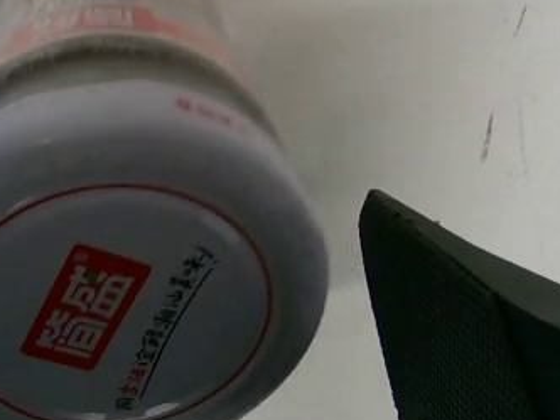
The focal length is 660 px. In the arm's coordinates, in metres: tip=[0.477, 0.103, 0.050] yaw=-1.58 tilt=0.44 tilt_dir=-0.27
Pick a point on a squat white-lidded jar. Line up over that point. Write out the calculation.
Squat white-lidded jar: pixel (108, 270)
Spot straight below the gripper: (161, 203)
Offset right in the image: about -0.011 m
Offset up in the image: about 0.027 m (as if seen from straight overhead; perspective puts the point's pixel below the landing spot)
Image right, in the arm's axes = (cos(yaw), sin(yaw)) = (cos(-1.58), sin(-1.58)) = (-0.009, -1.000)
Image up, in the arm's axes = (-sin(yaw), cos(yaw)) = (1.000, -0.009)
Move = offset right * image right + offset up * image up = -0.011 * (-0.009, -1.000) + 0.027 * (1.000, -0.009) = (0.027, 0.011) m
Target = tip + move = (0.477, 0.103) + (0.027, 0.011) = (0.504, 0.114) m
Length of the move = sqrt(0.027^2 + 0.011^2) = 0.029 m
Lined up already (within 0.02 m)? 0.029 >= 0.02, so no
